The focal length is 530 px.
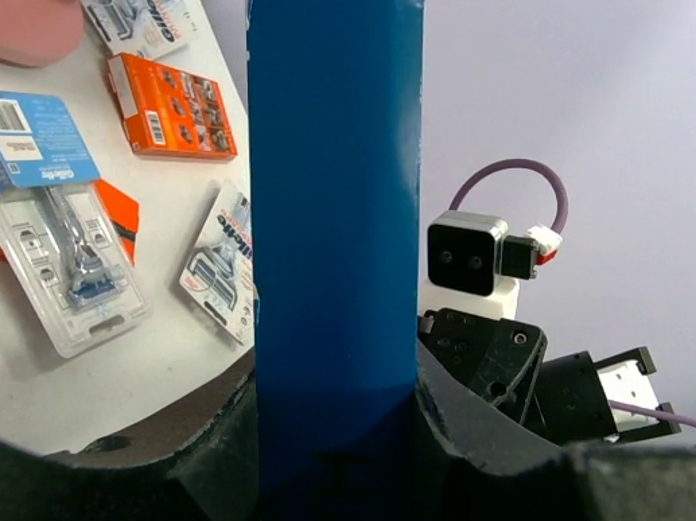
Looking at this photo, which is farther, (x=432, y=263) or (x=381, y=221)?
(x=432, y=263)

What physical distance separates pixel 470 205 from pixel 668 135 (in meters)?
0.283

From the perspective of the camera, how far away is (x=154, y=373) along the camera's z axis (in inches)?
18.29

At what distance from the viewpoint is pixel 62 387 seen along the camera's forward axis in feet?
1.255

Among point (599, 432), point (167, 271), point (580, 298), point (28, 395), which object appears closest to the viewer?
point (599, 432)

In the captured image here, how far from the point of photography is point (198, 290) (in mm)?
536

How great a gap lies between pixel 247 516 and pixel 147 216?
1.585ft

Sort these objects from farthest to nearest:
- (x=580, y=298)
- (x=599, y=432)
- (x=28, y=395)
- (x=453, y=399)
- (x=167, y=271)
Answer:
(x=580, y=298), (x=167, y=271), (x=28, y=395), (x=599, y=432), (x=453, y=399)

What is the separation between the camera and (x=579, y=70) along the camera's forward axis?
0.737 meters

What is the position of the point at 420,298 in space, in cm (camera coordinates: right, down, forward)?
(4.2, 2.2, 30.2)

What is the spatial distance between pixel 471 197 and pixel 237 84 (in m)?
0.419

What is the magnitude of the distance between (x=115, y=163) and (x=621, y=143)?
0.649 metres

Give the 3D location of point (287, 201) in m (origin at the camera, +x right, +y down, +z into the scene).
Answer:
(-0.011, -0.011, 0.098)

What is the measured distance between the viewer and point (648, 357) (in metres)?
0.532

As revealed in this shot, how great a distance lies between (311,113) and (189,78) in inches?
23.86

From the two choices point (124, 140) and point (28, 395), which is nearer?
point (28, 395)

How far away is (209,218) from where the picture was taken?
59.9 centimetres

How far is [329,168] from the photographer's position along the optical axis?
0.097 metres

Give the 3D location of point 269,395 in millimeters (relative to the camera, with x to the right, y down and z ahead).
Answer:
(-15, 26, 103)

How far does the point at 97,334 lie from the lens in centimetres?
39.7

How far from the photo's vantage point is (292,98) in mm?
96

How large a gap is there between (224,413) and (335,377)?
2.3 centimetres

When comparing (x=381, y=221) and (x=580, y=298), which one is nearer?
(x=381, y=221)
